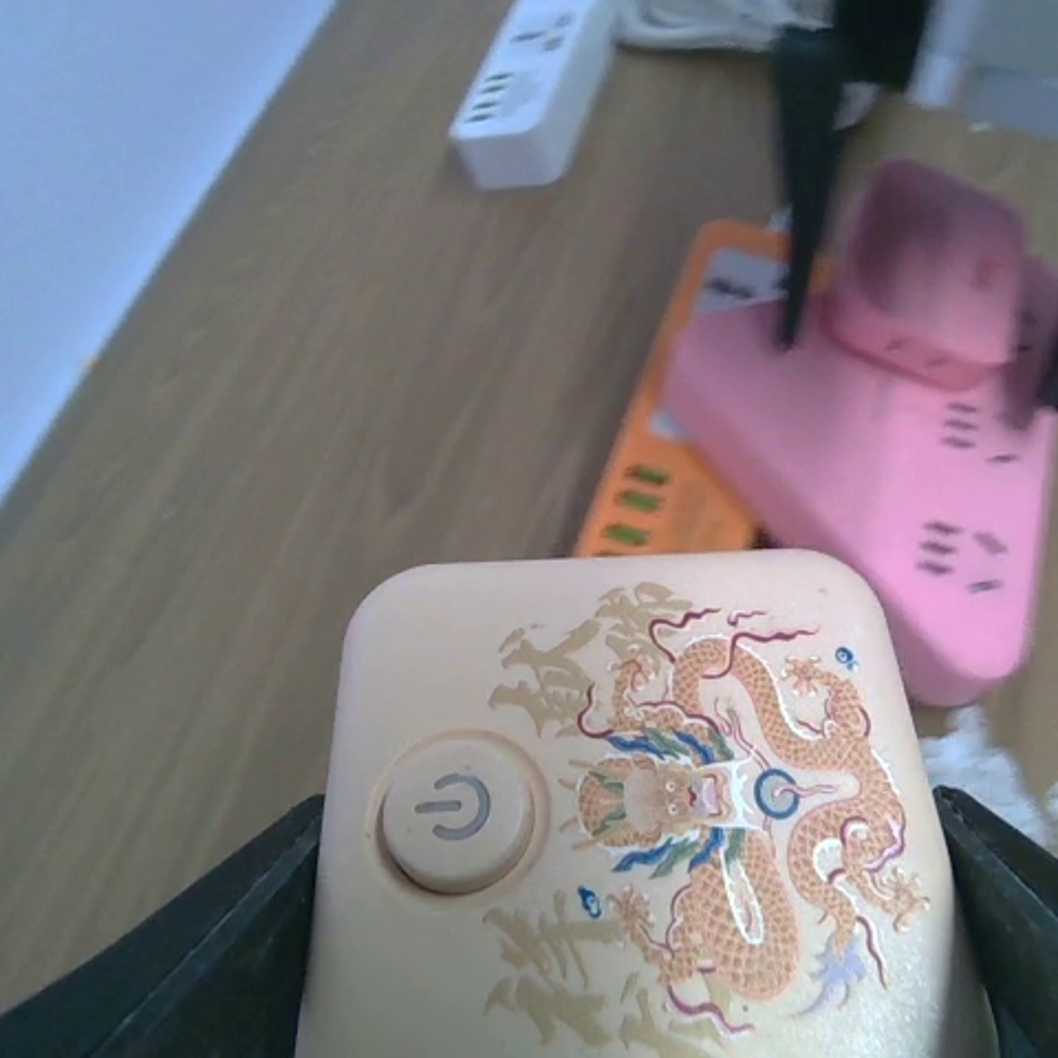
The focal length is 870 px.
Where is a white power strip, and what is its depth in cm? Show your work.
Pixel: (523, 111)
Endpoints: (481, 68), (590, 111)
Apparent size = sqrt((590 - 481)^2 + (111 - 68)^2) = 117 px
Physical size: about 5.9 cm
Depth = focal length * physical size / apparent size = 870 * 5.9 / 117 = 43.9 cm
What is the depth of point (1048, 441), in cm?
25.4
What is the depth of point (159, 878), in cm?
29.6
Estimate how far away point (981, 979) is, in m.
0.081
